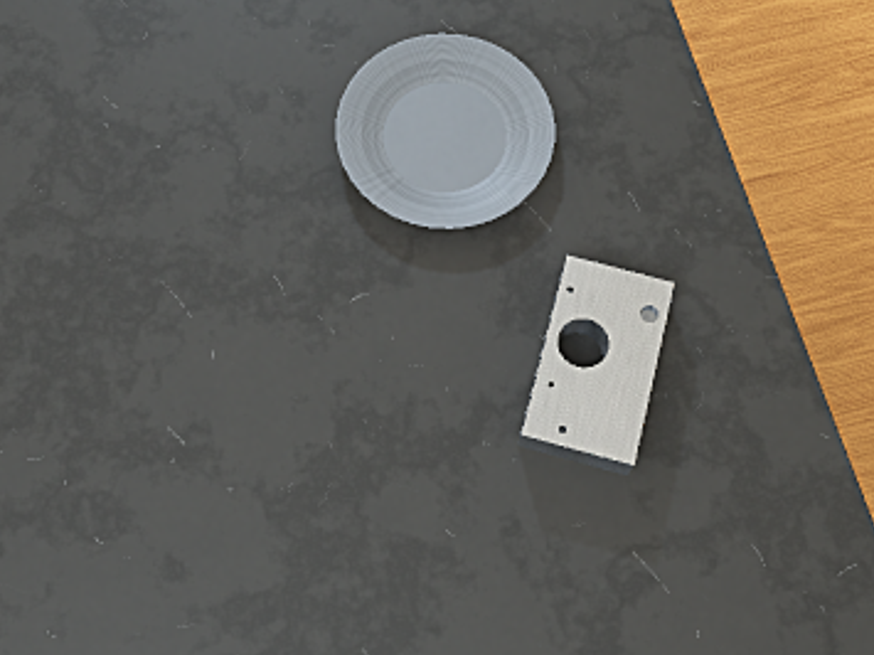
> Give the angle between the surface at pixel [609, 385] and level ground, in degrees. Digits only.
0
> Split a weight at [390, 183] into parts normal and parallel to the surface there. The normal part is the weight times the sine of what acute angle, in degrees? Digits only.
69
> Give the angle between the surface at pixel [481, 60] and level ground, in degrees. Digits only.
22
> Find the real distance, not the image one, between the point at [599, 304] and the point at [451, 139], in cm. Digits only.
21.9
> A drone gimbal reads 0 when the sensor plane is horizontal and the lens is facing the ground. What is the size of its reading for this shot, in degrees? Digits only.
19
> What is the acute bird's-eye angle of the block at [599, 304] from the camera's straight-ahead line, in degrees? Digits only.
11
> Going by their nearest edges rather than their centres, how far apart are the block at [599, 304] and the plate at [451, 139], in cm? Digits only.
6.9
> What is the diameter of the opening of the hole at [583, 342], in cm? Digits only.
4.4
